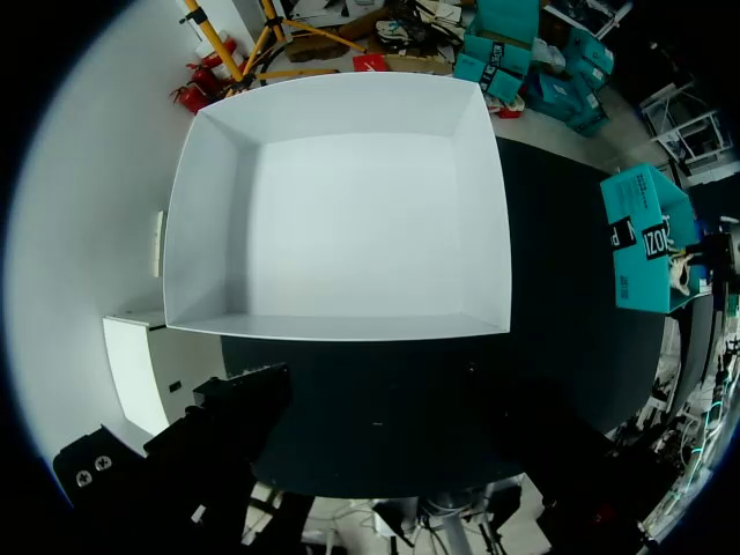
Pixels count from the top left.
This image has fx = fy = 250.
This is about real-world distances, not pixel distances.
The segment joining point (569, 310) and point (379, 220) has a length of 376 millimetres.
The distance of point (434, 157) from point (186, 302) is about 413 millimetres.
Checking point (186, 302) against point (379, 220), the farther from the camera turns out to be point (379, 220).
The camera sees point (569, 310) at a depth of 345 millimetres.
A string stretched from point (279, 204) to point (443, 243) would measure 256 millimetres.
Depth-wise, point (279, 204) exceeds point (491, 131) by 139 millimetres.
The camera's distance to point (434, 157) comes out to 340 millimetres.
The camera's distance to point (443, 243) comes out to 343 millimetres.
